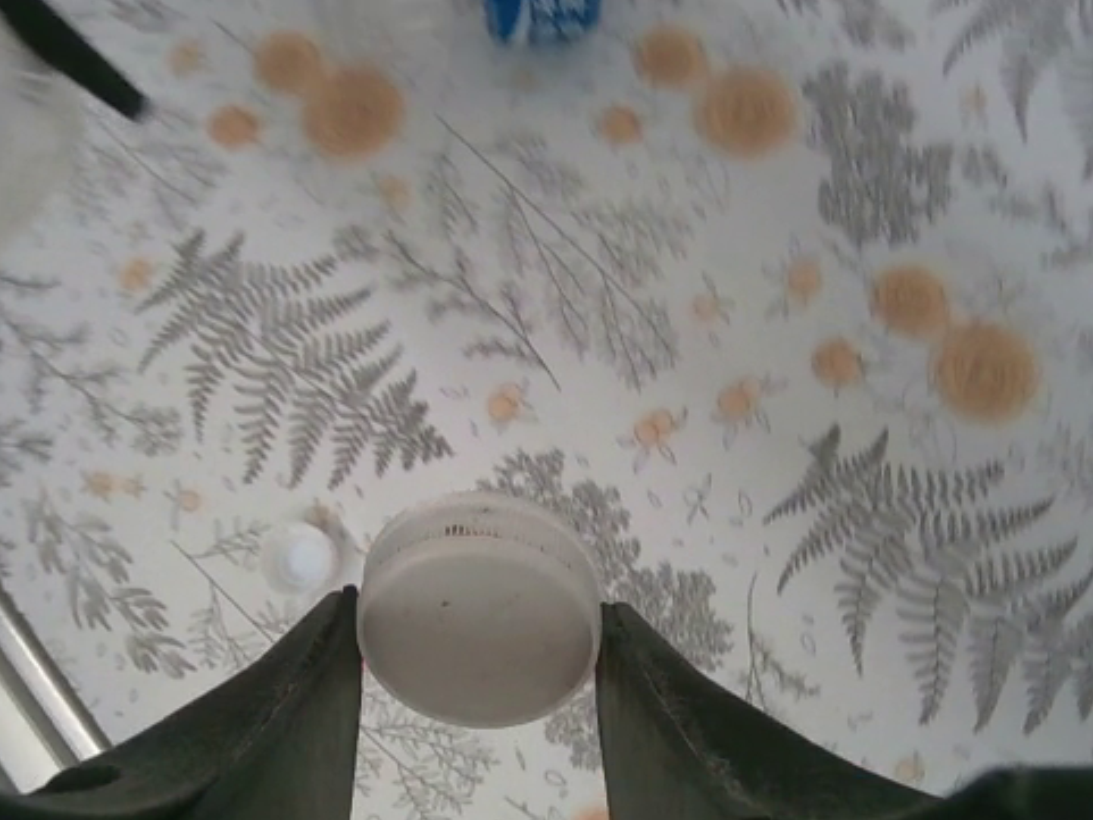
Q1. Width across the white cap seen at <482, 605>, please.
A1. 4 cm.

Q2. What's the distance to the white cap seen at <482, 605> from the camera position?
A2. 13 cm.

